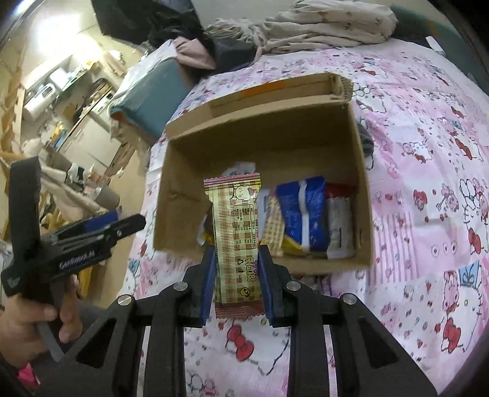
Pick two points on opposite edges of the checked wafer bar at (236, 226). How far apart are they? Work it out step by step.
True size ≈ 8.7 cm
Endpoints: (232, 175), (243, 302)
Apparent size = √((243 − 232)² + (302 − 175)²) = 127 px
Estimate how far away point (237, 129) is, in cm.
25.5
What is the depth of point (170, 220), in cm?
29.3
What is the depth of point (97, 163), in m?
2.007
